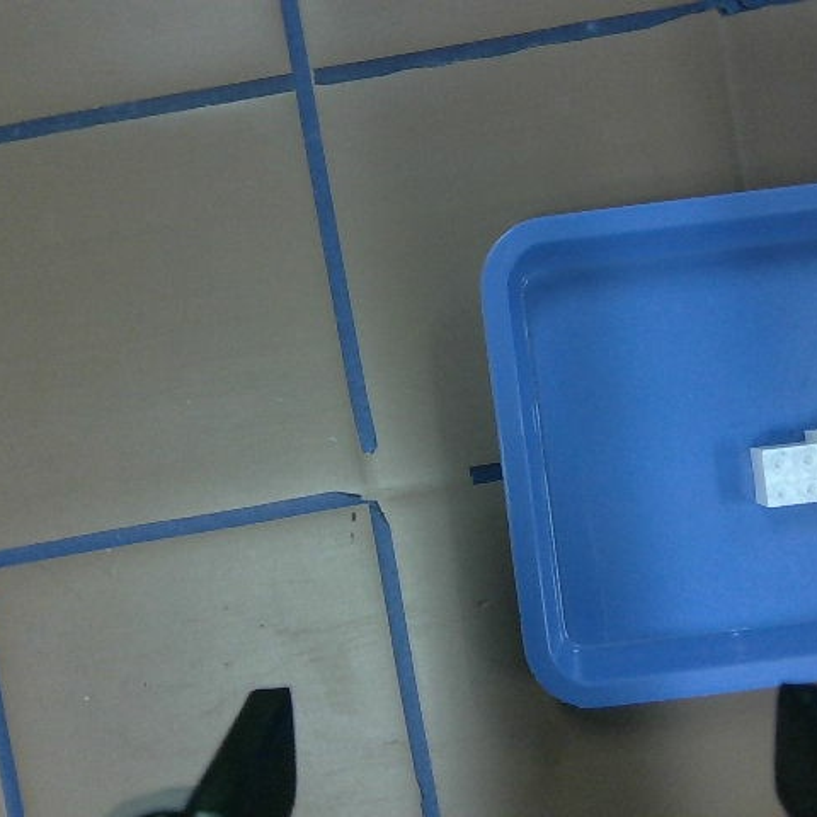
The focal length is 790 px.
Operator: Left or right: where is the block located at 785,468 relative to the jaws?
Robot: Right, no doubt.
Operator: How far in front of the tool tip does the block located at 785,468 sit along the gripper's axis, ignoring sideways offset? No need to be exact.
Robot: I'd say 27 cm.
